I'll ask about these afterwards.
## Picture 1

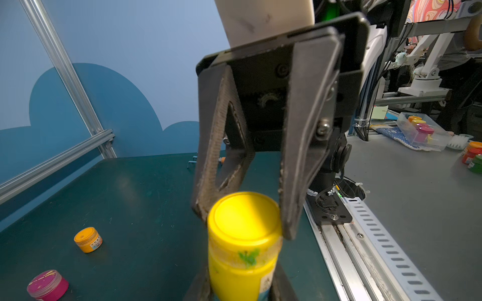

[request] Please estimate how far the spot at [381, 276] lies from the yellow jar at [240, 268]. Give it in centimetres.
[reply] roughly 31.1 centimeters
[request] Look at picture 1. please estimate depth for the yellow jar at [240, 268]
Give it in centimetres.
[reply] Around 6.2 centimeters.
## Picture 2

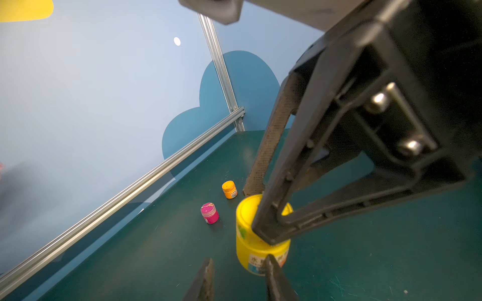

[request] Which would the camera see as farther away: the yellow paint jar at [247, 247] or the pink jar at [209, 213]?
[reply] Looks like the pink jar.
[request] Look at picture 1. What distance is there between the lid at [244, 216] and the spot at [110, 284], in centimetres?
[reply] About 32.5 centimeters.
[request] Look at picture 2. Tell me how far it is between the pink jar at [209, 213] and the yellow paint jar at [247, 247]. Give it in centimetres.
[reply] Approximately 27.3 centimeters.
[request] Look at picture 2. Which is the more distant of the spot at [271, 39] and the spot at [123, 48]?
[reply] The spot at [271, 39], by depth.
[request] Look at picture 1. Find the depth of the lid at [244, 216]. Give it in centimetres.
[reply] Somewhere near 7.0 centimeters.
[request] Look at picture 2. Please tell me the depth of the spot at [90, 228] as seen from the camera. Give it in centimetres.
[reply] Depth: 42.2 centimeters.
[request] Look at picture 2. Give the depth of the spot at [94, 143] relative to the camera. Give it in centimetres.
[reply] The depth is 44.6 centimeters.
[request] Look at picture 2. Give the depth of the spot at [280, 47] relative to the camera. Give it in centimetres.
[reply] Depth: 56.2 centimeters.
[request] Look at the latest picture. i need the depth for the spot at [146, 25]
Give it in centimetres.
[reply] Its depth is about 50.3 centimeters.
